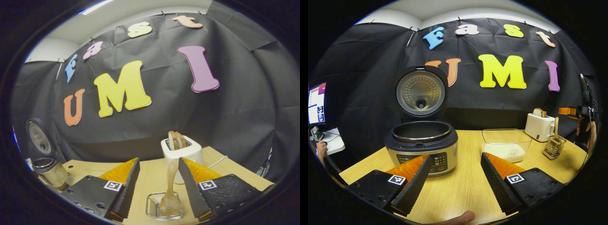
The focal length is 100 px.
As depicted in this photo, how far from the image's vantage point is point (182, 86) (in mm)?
444

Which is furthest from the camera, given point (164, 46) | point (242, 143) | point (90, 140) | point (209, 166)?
point (90, 140)

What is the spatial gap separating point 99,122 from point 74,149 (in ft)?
1.53

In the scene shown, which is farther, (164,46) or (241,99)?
(164,46)

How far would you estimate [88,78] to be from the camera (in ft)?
2.10

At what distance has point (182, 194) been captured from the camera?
20.3 cm

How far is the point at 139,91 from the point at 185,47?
358 mm

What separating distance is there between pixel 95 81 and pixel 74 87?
295 mm

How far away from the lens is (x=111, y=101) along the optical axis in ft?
1.82

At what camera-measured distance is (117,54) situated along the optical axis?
0.58m

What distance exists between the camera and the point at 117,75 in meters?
0.55

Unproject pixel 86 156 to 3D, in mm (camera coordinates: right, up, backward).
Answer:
(-510, -369, -624)

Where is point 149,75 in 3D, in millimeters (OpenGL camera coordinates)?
(-3, 217, -493)

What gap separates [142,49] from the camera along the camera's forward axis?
530 millimetres

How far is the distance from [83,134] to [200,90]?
778 millimetres

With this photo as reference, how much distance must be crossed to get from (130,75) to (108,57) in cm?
30.4

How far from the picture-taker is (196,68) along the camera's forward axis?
412 millimetres

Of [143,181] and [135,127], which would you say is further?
[135,127]

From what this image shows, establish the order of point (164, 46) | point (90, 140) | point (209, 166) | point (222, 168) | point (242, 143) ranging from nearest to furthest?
point (222, 168)
point (209, 166)
point (242, 143)
point (164, 46)
point (90, 140)

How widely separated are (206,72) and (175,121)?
314 mm

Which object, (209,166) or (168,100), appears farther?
(168,100)

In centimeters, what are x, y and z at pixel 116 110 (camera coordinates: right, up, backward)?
(-18.4, 1.6, -54.6)

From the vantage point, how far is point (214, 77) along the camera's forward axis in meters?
0.40
